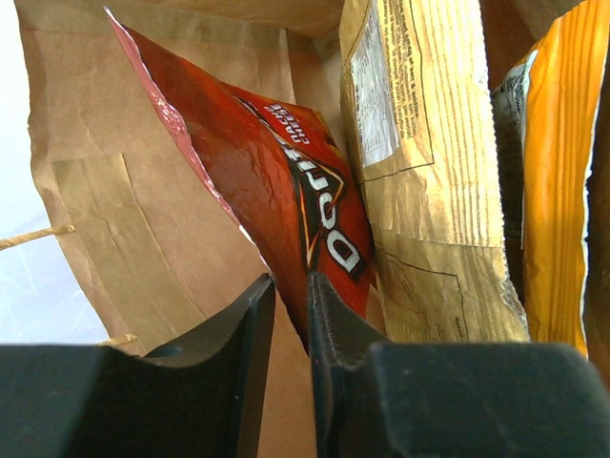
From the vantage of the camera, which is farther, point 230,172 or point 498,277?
point 230,172

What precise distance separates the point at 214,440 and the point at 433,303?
0.090m

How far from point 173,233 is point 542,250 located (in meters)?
0.208

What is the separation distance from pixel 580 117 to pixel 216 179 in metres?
0.104

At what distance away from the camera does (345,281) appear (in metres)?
0.185

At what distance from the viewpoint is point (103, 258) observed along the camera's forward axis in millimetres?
217

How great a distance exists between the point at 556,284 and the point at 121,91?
226mm

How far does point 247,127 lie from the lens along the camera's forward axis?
0.525 ft

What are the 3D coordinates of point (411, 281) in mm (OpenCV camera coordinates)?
(40, 19, 147)

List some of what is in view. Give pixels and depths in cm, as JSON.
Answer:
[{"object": "red chip packet", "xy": [287, 180], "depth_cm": 16.9}]

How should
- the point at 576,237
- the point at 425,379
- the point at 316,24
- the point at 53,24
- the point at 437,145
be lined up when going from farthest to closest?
the point at 316,24
the point at 53,24
the point at 437,145
the point at 576,237
the point at 425,379

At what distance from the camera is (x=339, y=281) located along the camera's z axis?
181mm

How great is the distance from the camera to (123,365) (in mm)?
38

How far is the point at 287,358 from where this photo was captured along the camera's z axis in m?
0.230

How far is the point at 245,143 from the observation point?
15.3cm

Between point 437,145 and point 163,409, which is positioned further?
point 437,145

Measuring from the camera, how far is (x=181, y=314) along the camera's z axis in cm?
21.6

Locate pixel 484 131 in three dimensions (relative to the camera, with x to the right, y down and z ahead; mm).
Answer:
(45, -26, 94)
